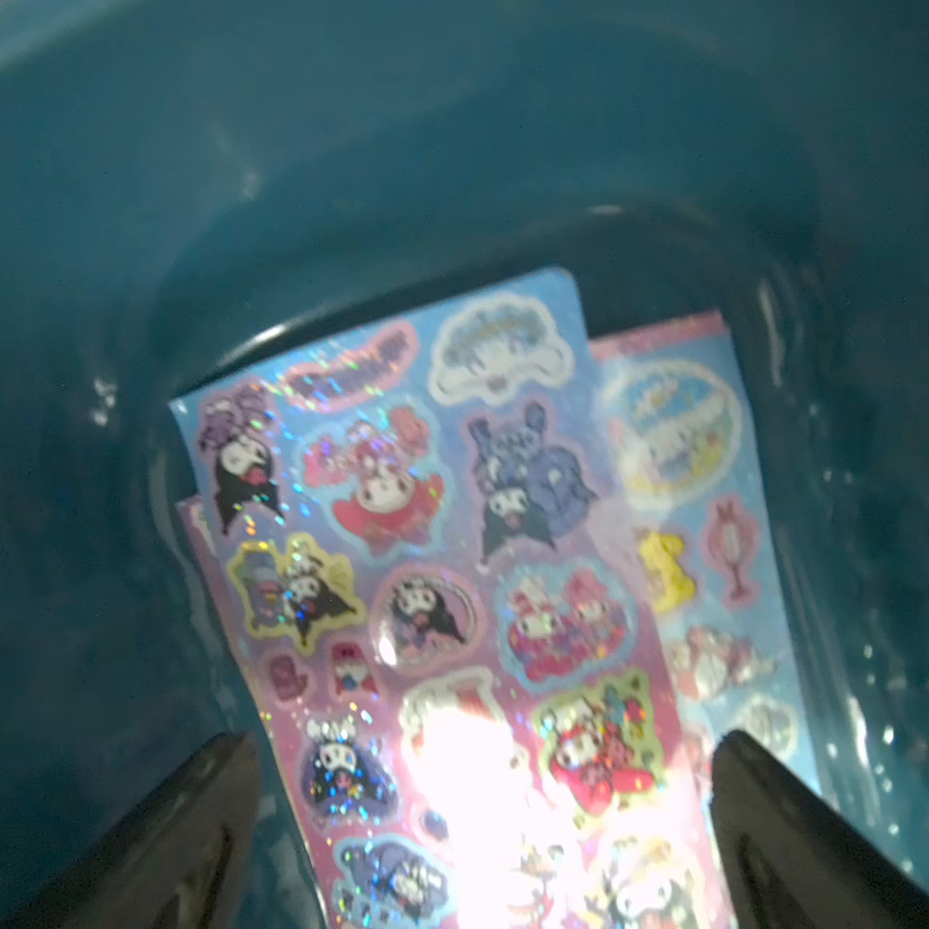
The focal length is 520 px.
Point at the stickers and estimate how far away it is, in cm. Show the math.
Location: (428, 519)
Edges: (243, 680), (776, 568)
Size in pixels = sqrt((776 - 243)**2 + (680 - 568)**2) = 545 px
True size ~ 11.4 cm
Depth = focal length * true size / size in pixels = 520 * 11.4 / 545 = 10.9 cm
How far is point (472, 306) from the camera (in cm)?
10.0
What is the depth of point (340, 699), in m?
0.111
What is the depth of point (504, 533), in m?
0.105
